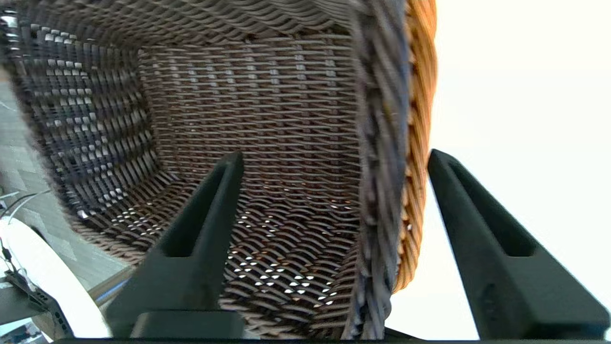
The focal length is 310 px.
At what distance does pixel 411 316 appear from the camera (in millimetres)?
308

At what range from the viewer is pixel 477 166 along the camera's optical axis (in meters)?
0.23

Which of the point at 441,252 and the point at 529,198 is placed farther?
the point at 441,252

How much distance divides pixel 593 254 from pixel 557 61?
136 millimetres

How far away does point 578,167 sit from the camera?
20.1cm

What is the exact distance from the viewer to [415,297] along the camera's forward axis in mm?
300

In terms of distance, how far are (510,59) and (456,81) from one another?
34 millimetres

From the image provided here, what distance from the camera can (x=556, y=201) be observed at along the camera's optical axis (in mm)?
214

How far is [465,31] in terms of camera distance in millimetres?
206

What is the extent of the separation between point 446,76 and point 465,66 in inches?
0.53

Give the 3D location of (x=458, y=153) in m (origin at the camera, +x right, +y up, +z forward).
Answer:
(0.117, 0.016, 0.235)

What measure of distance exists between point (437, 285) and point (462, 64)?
7.59 inches

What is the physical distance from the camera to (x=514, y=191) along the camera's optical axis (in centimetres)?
22.5

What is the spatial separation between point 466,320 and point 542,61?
0.22 m

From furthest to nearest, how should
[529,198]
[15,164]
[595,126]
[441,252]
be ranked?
[15,164], [441,252], [529,198], [595,126]

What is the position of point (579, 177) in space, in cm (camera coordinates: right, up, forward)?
(18.1, -0.3, 20.3)

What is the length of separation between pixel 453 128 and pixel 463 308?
0.545ft

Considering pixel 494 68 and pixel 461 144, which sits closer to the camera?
pixel 494 68

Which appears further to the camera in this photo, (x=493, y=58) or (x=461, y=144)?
(x=461, y=144)

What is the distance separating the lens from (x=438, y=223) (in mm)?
262

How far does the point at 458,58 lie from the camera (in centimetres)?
21.4

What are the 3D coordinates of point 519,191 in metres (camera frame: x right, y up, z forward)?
(0.155, -0.013, 0.223)

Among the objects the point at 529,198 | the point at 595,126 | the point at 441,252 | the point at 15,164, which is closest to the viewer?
the point at 595,126
